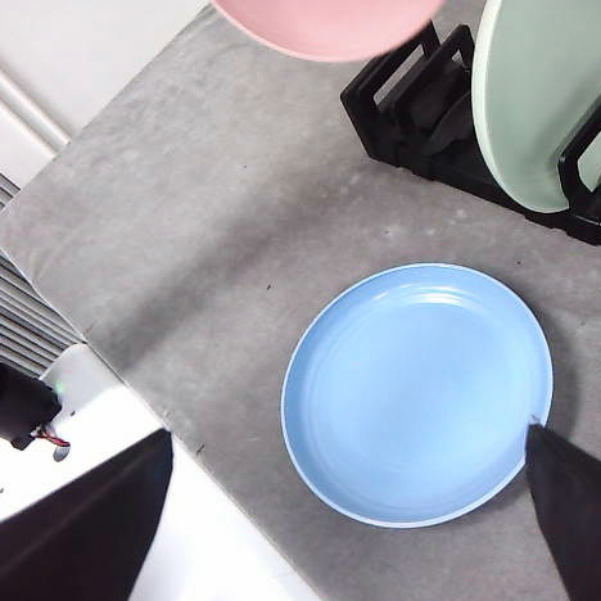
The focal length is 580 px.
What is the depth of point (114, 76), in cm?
151.4
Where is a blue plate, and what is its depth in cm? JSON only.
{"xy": [418, 385], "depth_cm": 42.9}
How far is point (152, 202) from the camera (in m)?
0.690
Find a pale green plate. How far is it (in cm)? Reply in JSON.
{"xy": [551, 57], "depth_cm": 39.3}
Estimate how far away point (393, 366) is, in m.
0.444
